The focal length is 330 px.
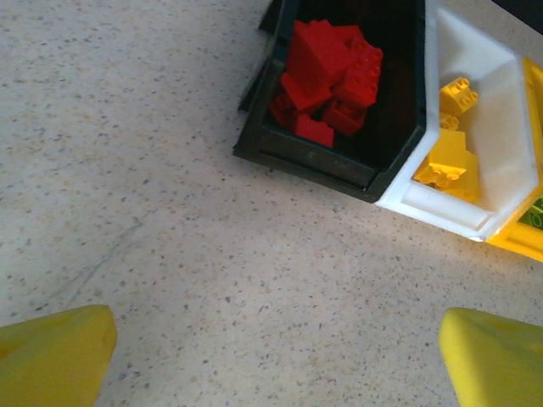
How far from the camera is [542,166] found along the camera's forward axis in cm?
27.5

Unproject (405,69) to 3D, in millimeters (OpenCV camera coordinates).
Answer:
(109, -108, 267)

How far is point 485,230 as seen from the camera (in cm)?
29.1

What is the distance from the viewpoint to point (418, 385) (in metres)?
0.261

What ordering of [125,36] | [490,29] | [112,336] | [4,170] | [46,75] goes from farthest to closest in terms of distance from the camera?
[490,29] > [125,36] > [46,75] > [4,170] > [112,336]

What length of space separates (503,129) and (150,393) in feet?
1.186

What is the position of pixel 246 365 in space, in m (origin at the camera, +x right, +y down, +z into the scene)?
(-0.016, 0.106, 0.214)

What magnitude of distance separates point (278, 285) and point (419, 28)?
0.233m

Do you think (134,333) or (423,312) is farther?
(423,312)

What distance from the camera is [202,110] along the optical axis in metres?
0.255

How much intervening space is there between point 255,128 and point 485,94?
269mm

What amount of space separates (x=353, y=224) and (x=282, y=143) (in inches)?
3.99

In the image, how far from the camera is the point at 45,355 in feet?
0.221

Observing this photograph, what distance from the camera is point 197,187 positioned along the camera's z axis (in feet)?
0.774

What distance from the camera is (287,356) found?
0.227 metres

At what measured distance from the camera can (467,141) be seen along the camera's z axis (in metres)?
0.342

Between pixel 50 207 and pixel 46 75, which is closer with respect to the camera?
pixel 50 207

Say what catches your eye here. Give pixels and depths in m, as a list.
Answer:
- white bin [501, 103]: 0.318 m
